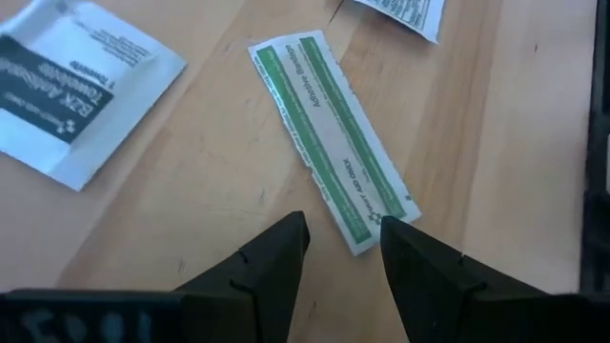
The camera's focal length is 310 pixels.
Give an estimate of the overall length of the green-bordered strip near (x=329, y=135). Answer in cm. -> The estimate for the length of the green-bordered strip near (x=329, y=135) is 6.9 centimetres.
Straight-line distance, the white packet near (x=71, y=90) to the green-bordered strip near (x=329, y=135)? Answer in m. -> The direct distance between the white packet near (x=71, y=90) and the green-bordered strip near (x=329, y=135) works out to 0.076 metres.
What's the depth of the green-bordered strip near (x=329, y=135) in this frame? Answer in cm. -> Along the camera's viewing axis, the green-bordered strip near (x=329, y=135) is 9.6 centimetres out.
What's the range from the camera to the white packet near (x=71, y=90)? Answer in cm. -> Relative to the camera, the white packet near (x=71, y=90) sits at a depth of 8.7 centimetres.
